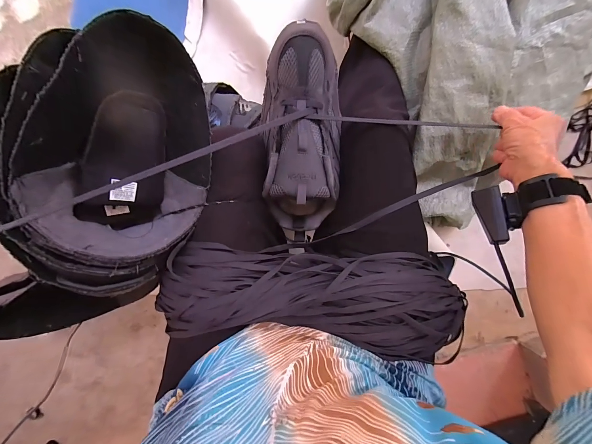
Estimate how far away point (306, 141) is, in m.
0.305
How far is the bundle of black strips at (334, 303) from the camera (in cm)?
33.0
